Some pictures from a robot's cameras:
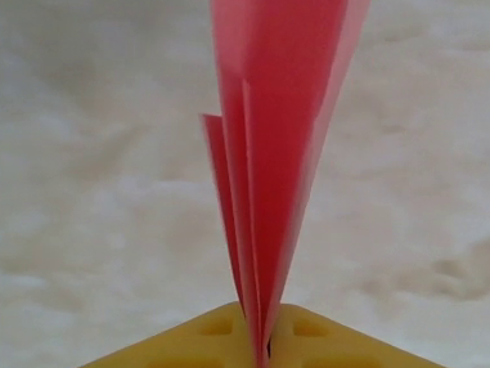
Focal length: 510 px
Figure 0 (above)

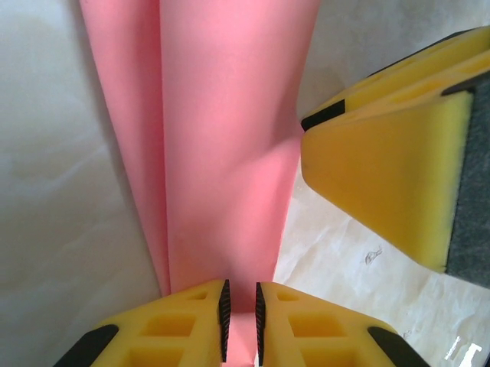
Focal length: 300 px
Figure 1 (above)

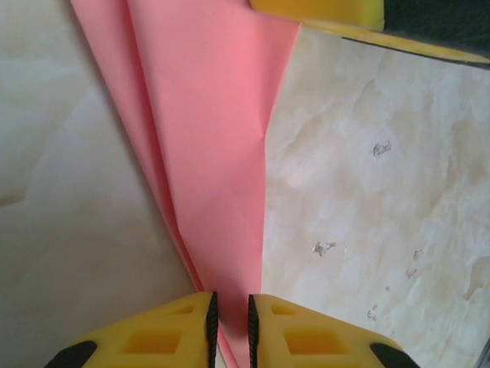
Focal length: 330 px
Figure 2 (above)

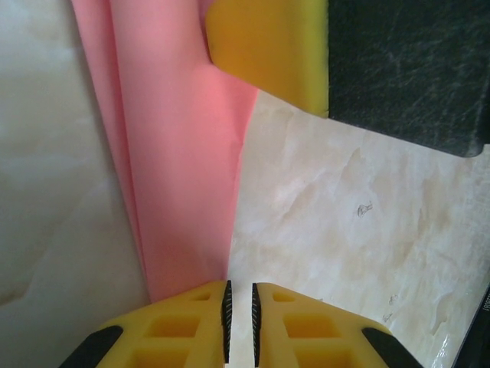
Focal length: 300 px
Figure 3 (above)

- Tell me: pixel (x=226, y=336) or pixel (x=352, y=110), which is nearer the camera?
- pixel (x=352, y=110)
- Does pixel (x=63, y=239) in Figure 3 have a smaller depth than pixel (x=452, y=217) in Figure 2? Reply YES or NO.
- YES
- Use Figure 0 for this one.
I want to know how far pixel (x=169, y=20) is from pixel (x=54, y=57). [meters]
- roughly 0.064 metres
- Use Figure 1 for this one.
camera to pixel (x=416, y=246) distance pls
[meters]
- roughly 0.061 metres
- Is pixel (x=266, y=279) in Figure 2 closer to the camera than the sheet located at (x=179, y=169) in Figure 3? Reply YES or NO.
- NO
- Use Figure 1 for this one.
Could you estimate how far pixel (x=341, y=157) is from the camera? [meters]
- roughly 0.072 metres
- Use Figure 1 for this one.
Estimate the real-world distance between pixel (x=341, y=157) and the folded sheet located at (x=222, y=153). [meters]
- roughly 0.031 metres
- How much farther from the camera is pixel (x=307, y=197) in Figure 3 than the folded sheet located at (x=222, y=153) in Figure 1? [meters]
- 0.037 metres
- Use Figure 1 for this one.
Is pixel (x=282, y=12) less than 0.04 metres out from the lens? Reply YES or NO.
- NO
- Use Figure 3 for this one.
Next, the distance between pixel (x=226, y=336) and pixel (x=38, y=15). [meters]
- roughly 0.090 metres
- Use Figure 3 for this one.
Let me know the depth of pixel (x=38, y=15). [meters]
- roughly 0.061 metres
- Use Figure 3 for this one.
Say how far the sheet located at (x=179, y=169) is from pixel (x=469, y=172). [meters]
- roughly 0.277 metres
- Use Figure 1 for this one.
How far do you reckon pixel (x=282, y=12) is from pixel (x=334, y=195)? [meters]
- roughly 0.059 metres
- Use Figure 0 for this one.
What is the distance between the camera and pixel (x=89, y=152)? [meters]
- roughly 0.260 metres
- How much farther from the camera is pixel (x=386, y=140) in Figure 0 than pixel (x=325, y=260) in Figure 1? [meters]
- 0.116 metres
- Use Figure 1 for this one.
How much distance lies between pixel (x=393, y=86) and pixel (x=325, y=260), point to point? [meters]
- roughly 0.071 metres
